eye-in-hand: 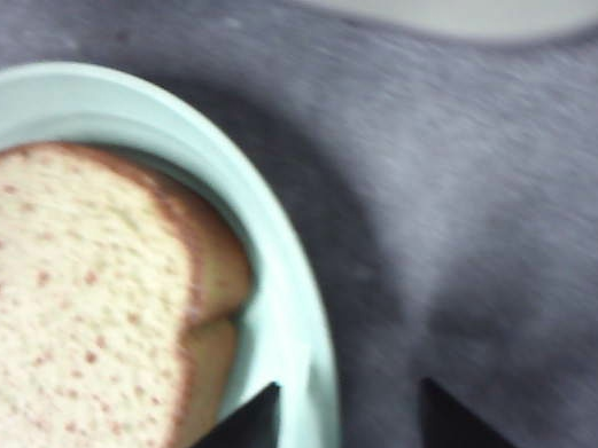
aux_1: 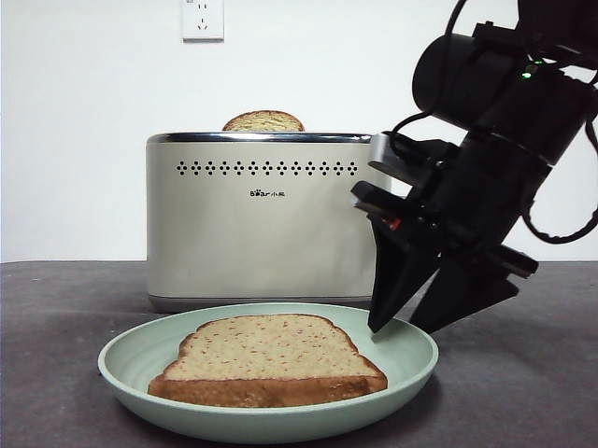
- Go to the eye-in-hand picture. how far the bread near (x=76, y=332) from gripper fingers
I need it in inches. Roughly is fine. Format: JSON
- {"value_in": 3}
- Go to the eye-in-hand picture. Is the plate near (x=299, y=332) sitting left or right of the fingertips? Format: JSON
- {"value": "left"}
